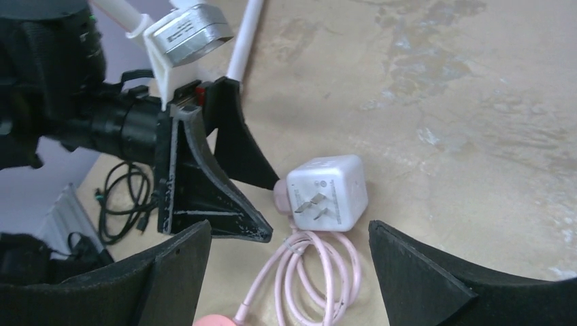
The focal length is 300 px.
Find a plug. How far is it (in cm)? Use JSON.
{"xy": [321, 191], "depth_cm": 25.0}
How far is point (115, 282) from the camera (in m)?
0.07
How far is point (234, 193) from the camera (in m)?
0.22
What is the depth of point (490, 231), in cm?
23.7
